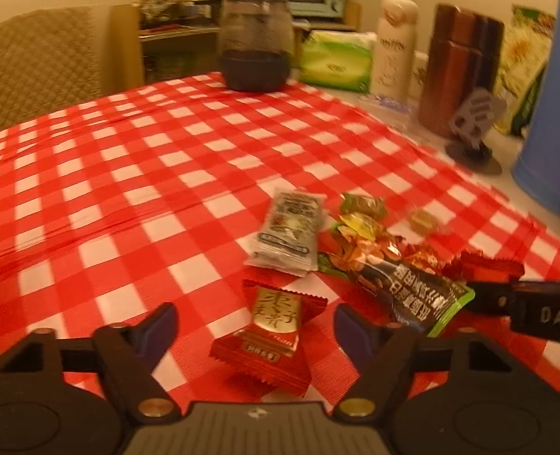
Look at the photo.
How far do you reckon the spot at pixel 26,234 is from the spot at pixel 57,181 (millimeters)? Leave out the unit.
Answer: 88
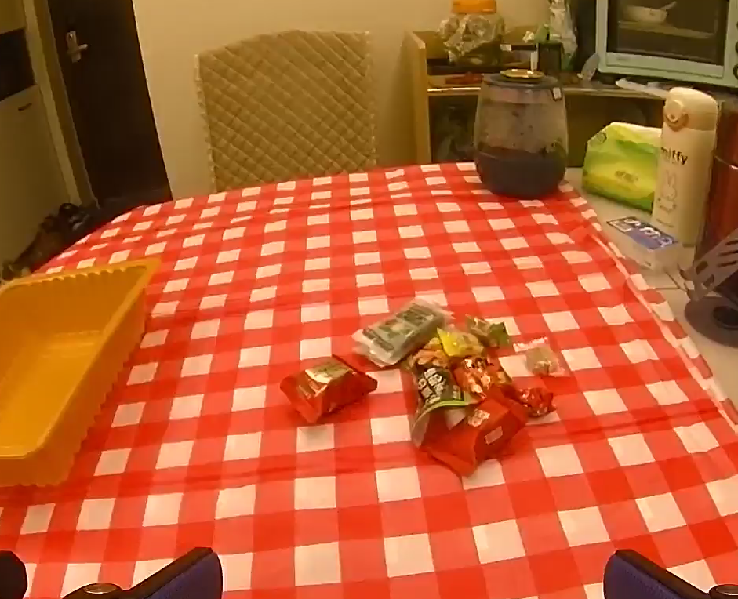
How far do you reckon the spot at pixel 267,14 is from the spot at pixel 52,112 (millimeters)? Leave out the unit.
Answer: 2154
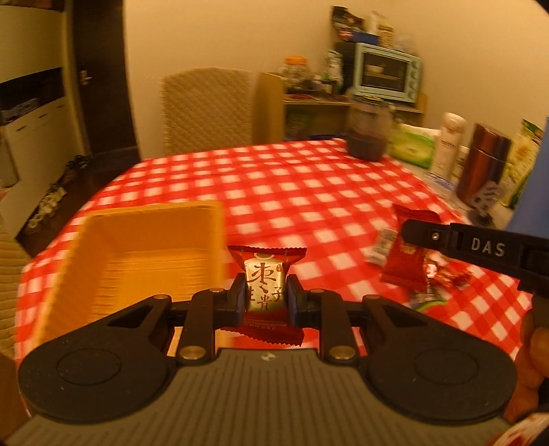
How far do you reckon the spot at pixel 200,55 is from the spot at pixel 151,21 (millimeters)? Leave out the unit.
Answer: 360
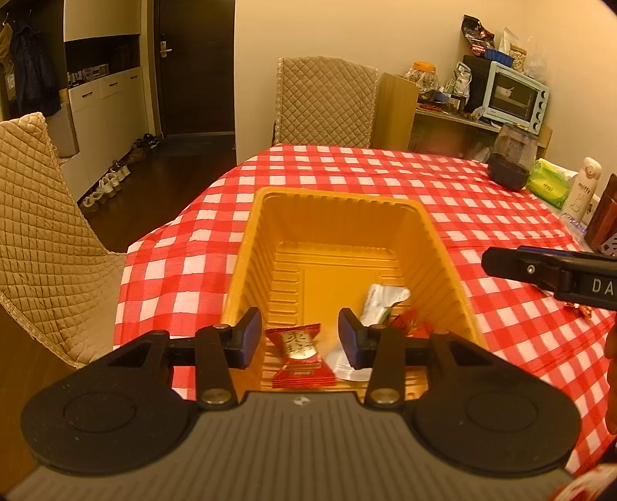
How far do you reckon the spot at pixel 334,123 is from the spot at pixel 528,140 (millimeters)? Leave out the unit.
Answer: 821
